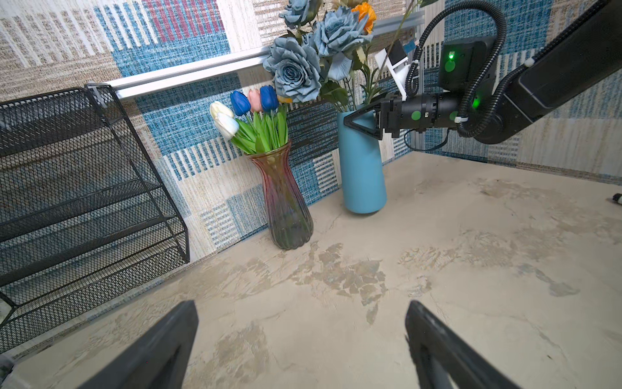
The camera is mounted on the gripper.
1. Depth of the blue vase from the viewer?
It's about 48.9 cm away.
2. what length is the blue vase
18.1 cm.
3. width of the blue vase?
Something like 9.1 cm.
